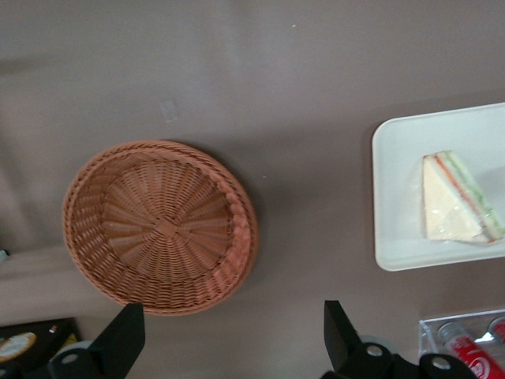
The approach depth from the fingertips to the sandwich @ x=454, y=209 is about 0.287 meters.
The tray @ x=395, y=197 lies roughly 0.417 meters from the fingertips.
Ignoring sideways offset, the basket @ x=161, y=230 is ahead of the fingertips along the approach axis by 0.341 meters.
To grasp the sandwich @ x=454, y=209, the jaws have to slide right.
